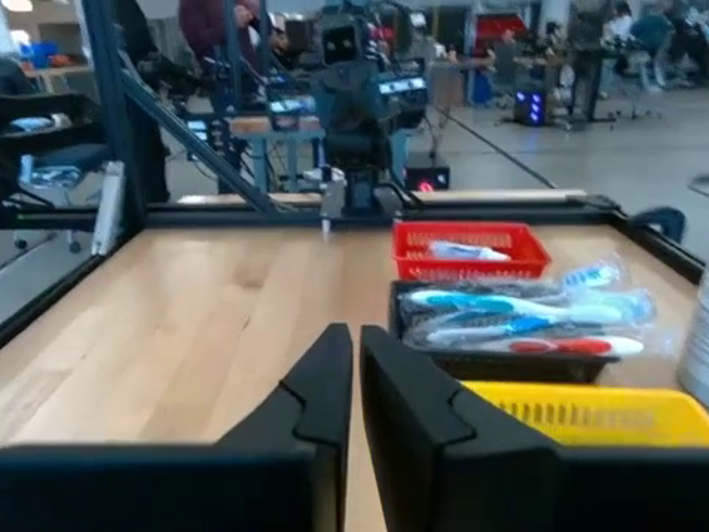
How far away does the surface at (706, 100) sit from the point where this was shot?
5.366 m
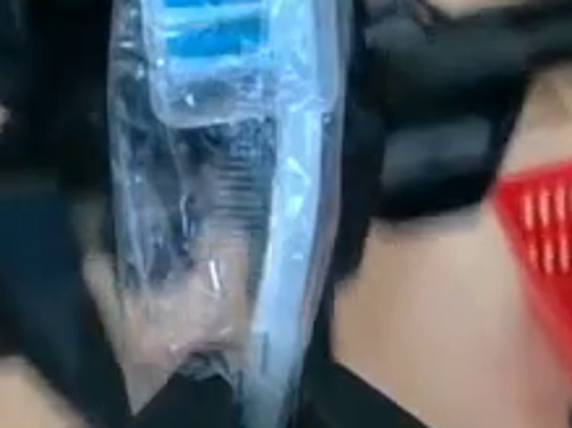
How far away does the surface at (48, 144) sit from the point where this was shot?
0.175 m
